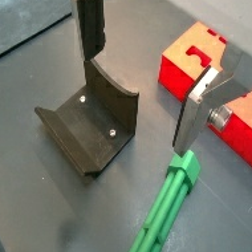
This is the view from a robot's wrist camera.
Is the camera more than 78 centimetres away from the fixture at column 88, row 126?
No.
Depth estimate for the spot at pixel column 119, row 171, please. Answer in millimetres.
311
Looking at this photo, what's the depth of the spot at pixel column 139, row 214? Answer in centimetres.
28.3
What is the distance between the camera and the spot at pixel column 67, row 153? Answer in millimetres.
282
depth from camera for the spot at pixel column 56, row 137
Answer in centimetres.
29.3
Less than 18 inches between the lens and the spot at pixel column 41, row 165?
Yes.
